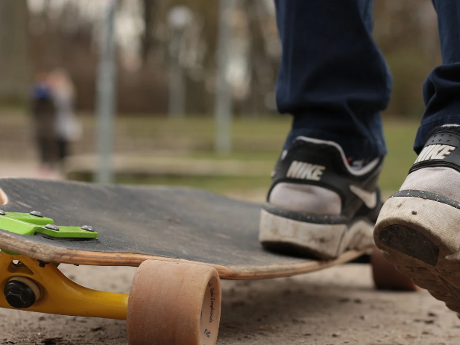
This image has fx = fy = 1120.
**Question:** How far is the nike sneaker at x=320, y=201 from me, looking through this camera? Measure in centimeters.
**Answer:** 100.4 cm

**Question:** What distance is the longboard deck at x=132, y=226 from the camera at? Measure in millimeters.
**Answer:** 981 mm

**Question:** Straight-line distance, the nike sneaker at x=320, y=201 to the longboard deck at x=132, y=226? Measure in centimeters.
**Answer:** 17.0 cm

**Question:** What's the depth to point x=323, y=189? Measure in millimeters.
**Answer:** 1005 mm

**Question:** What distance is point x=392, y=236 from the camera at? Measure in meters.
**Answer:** 0.833 m

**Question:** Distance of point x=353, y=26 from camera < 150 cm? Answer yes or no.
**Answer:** yes

